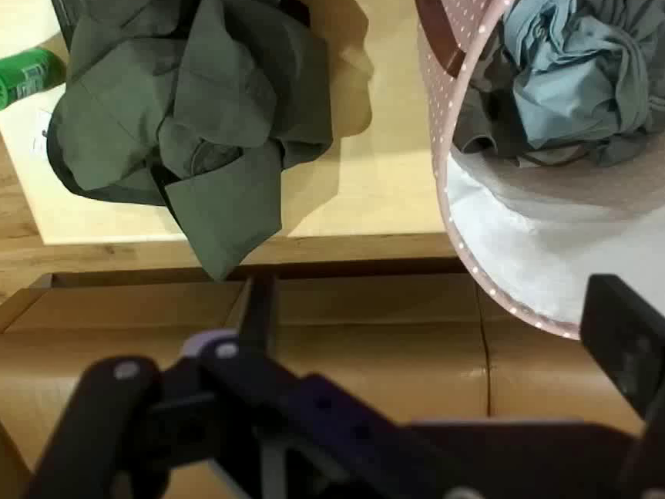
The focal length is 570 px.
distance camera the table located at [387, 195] 0.937 meters, roughly.
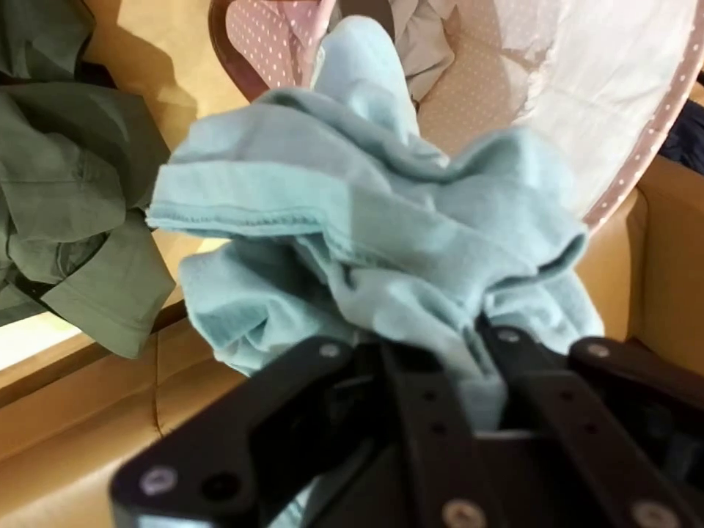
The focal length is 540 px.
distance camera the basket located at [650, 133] 0.475 meters, roughly.
